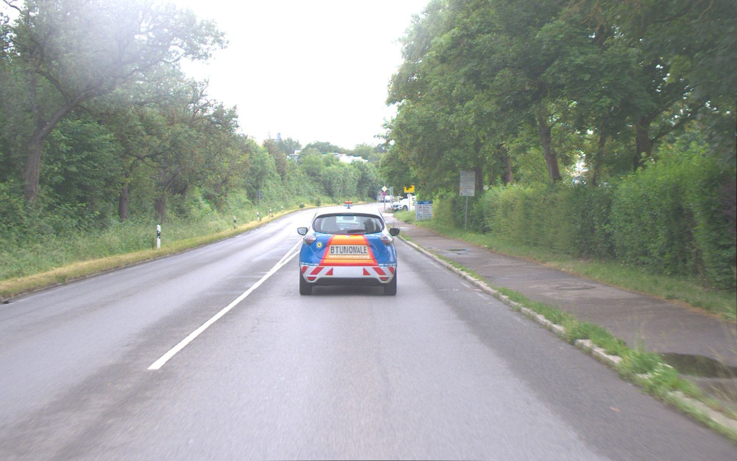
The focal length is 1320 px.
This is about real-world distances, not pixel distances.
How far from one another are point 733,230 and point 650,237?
646 centimetres

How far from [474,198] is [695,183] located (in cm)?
4566

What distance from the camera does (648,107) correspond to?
32090mm

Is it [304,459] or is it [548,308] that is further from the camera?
[548,308]

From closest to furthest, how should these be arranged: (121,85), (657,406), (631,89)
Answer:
1. (657,406)
2. (631,89)
3. (121,85)

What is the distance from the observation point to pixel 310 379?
38.0 ft

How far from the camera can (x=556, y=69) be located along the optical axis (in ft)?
110

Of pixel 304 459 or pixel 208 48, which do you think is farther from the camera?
pixel 208 48

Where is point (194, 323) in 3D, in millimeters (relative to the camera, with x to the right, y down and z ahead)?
(-2205, 1251, 16932)

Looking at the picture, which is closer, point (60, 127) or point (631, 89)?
point (631, 89)

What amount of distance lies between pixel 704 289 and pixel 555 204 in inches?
816

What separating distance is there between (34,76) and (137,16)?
951cm

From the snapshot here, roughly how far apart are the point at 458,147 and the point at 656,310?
4825 cm

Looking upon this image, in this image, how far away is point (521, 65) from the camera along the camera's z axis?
114ft

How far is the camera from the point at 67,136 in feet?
154

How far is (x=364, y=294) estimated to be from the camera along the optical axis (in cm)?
2262

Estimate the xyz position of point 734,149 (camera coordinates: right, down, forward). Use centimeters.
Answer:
(581, -120, 2073)

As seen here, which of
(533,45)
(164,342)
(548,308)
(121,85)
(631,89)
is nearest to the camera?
(164,342)

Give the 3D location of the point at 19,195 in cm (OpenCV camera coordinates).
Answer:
(-1096, -96, 4153)

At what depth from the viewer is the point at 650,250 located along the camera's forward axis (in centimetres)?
2800

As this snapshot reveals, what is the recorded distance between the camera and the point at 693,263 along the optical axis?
2491 cm

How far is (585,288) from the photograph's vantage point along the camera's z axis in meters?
22.8

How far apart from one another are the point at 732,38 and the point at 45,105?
93.9 ft
